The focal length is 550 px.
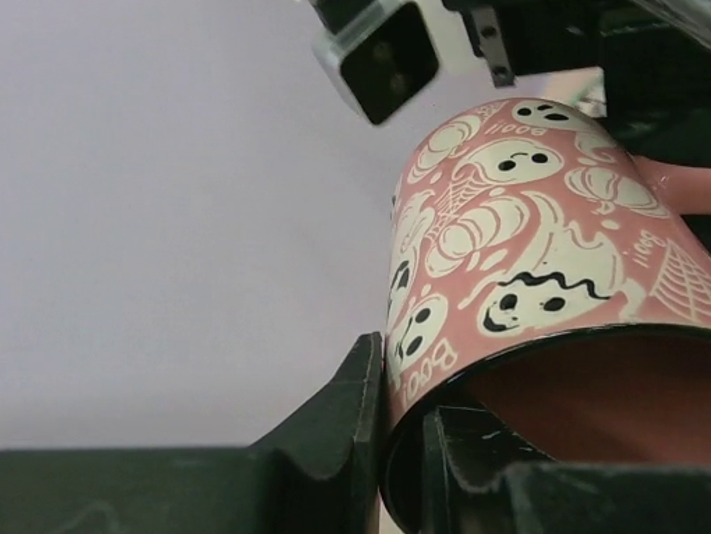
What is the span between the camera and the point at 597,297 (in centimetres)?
9.1

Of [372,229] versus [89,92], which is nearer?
[89,92]

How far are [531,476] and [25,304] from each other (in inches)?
22.28

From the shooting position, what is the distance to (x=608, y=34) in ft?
0.602

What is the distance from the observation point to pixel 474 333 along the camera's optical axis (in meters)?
0.096

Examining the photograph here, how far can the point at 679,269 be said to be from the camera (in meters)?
0.096

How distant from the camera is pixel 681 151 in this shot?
188mm

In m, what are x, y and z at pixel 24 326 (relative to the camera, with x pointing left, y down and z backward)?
(0.298, 0.055, -0.510)

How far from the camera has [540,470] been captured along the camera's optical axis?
0.032 m

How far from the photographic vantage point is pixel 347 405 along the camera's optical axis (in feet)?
0.315

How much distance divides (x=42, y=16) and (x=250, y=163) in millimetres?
204

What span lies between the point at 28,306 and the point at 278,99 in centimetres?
30.2

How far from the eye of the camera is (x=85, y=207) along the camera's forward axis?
0.511 m

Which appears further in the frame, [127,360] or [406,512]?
[127,360]

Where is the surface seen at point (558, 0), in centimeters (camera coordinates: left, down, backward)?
(-7.0, -9.3, -18.6)

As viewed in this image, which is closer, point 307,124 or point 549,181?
point 549,181

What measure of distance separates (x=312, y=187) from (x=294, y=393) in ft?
0.782
